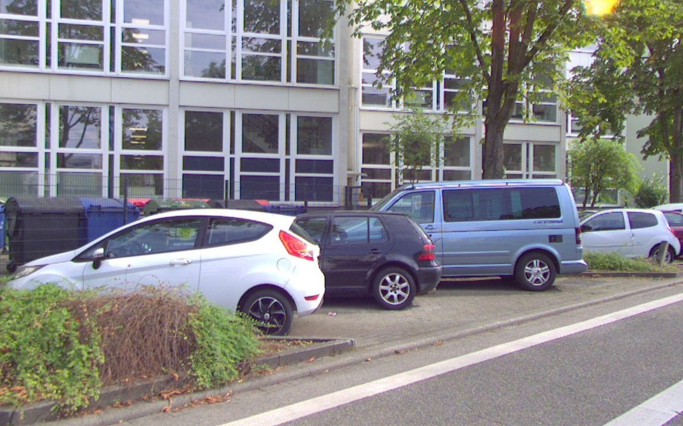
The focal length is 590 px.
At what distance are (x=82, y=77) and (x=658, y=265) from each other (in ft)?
50.5

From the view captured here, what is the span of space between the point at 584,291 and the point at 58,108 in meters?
16.2

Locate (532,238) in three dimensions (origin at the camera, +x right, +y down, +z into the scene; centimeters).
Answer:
(335, 43, 1098)

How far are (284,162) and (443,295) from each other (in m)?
9.94

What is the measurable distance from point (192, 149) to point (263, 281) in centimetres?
1212

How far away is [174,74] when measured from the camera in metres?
17.4

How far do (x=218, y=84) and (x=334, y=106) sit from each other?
3822mm

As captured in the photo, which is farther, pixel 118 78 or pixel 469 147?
pixel 469 147

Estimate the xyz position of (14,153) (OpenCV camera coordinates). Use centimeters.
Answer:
(-962, -168, 1642)

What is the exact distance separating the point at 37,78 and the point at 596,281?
15.0 meters

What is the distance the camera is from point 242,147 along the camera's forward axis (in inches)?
722

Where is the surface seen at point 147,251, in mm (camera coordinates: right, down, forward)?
(-2658, 509, 7870)

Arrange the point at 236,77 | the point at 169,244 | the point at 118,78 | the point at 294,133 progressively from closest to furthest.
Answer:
the point at 169,244, the point at 118,78, the point at 236,77, the point at 294,133

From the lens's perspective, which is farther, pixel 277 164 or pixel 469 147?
pixel 469 147

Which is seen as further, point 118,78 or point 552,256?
point 118,78

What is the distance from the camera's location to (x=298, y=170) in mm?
18937

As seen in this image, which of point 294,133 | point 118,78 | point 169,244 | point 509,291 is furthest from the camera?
point 294,133

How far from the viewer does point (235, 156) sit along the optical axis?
717 inches

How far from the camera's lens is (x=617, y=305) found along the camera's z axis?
941 centimetres

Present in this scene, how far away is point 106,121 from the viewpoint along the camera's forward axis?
16.8 metres

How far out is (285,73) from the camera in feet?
61.2

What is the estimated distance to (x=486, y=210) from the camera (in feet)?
36.0

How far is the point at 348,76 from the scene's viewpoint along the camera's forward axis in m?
23.9
